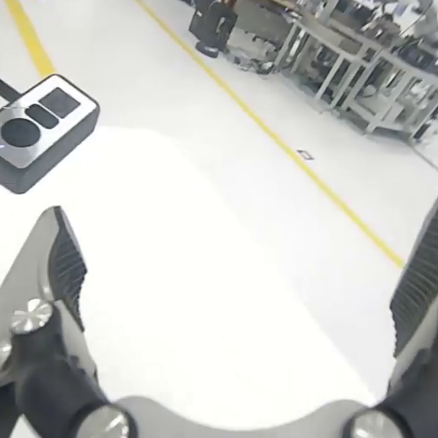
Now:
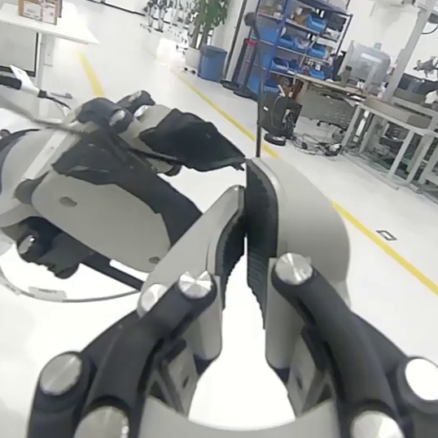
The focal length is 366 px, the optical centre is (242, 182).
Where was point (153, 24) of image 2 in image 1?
out of view
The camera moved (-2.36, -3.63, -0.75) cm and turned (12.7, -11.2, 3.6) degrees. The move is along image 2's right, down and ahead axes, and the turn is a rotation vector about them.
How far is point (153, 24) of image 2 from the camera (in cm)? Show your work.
Match in image 1: out of view, so can't triangulate
Depth ≈ 633.8 cm
